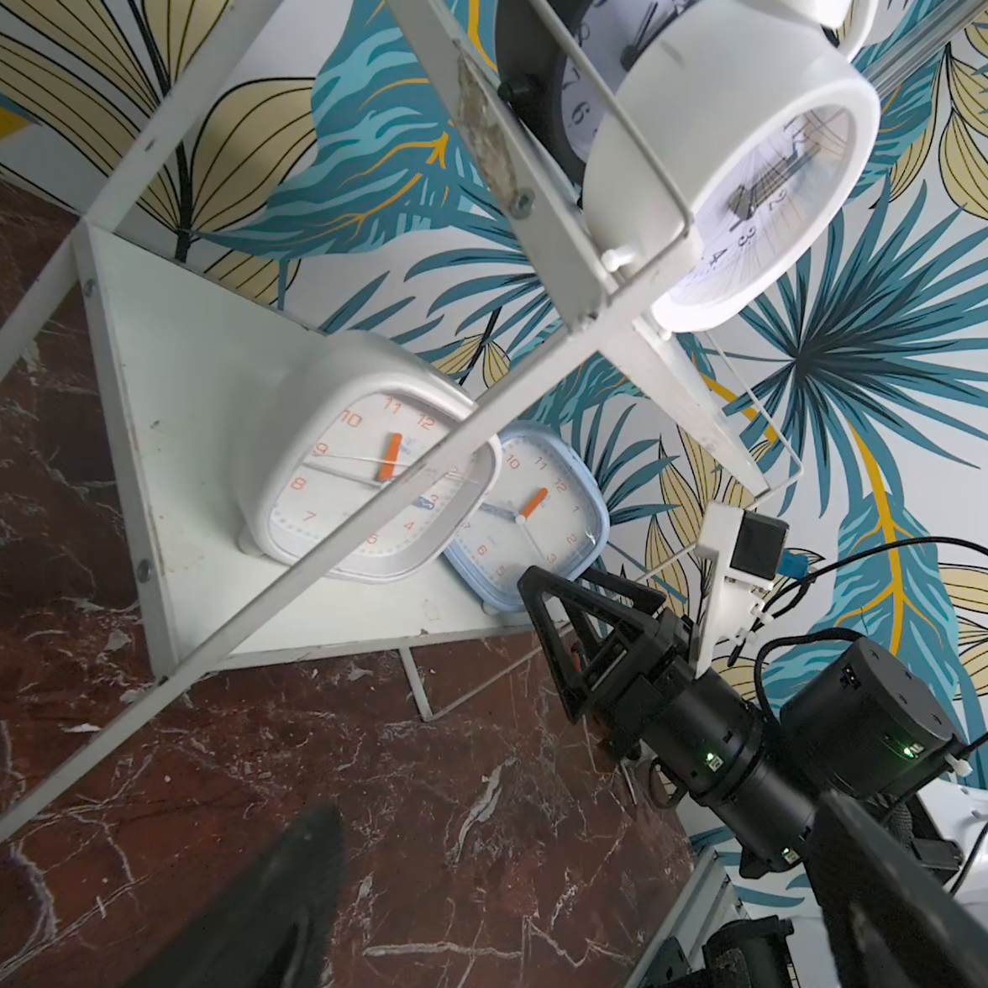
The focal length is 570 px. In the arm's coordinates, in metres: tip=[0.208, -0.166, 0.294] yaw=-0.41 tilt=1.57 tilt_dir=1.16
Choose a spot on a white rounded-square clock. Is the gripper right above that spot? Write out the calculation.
White rounded-square clock: pixel (362, 407)
Going straight down, the gripper lands: left of the picture
Gap right in the picture ≈ -0.067 m (measured parallel to the ground, though from here the point appears right of the landing spot)
Gap up in the picture ≈ 0.141 m
Picture right, in the arm's axes = (cos(yaw), sin(yaw)) = (cos(-0.41), sin(-0.41)) = (0.917, -0.399)
Picture up, in the arm's axes = (-sin(yaw), cos(yaw)) = (0.399, 0.917)
Move = gap right * picture right + gap up * picture up = -0.067 * (0.917, -0.399) + 0.141 * (0.399, 0.917) = (-0.005, 0.156) m
Target = tip + move = (0.208, -0.166) + (-0.005, 0.156) = (0.203, -0.010) m
Distance to move = sqrt((-0.005)^2 + 0.156^2) = 0.156 m
Lined up (within 0.02 m)? 0.156 >= 0.02, so no
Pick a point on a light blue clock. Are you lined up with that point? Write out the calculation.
Light blue clock: pixel (541, 522)
Going straight down, the gripper lands: left of the picture
Gap right in the picture ≈ 0.048 m
Gap up in the picture ≈ 0.240 m
Picture right, in the arm's axes = (cos(yaw), sin(yaw)) = (cos(-0.41), sin(-0.41)) = (0.917, -0.399)
Picture up, in the arm's axes = (-sin(yaw), cos(yaw)) = (0.399, 0.917)
Move = gap right * picture right + gap up * picture up = 0.048 * (0.917, -0.399) + 0.240 * (0.399, 0.917) = (0.140, 0.201) m
Target = tip + move = (0.208, -0.166) + (0.140, 0.201) = (0.348, 0.035) m
Distance to move = sqrt(0.140^2 + 0.201^2) = 0.245 m
Lined up (within 0.02 m)? 0.245 >= 0.02, so no
